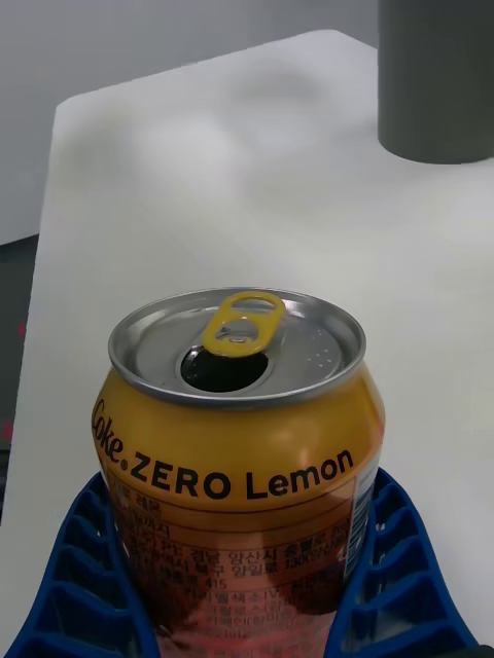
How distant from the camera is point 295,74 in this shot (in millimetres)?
741

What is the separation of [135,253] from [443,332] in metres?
0.317

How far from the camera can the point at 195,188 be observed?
52.0 centimetres

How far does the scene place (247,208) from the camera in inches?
18.55

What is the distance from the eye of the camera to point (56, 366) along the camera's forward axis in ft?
1.159

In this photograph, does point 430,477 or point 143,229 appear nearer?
point 430,477

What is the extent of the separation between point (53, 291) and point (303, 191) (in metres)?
0.302

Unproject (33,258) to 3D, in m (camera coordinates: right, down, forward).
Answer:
(-1.043, -0.367, 2.000)

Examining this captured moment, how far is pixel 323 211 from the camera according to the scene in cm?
44.5

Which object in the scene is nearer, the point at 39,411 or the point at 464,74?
the point at 39,411

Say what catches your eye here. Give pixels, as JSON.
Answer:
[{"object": "can", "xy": [239, 431]}]

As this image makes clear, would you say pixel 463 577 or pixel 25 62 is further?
pixel 25 62

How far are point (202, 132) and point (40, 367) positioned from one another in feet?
1.511

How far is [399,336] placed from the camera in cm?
32.0

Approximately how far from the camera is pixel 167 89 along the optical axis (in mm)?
797

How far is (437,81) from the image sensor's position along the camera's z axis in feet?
1.309

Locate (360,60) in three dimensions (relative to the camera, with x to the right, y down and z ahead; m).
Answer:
(0.218, -0.504, 0.739)

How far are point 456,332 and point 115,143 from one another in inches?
23.73
